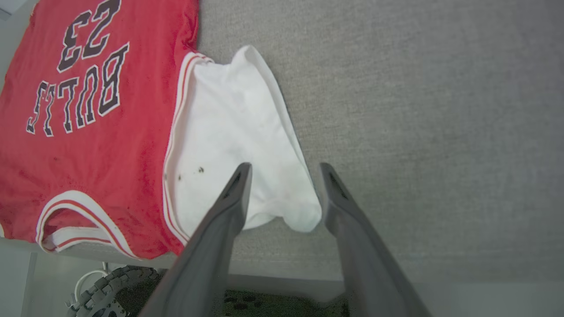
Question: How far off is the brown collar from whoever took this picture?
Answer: No brown collar in view, so I can't say.

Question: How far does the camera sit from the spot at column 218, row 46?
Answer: Depth: 17.2 centimetres.

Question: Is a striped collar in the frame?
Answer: Yes

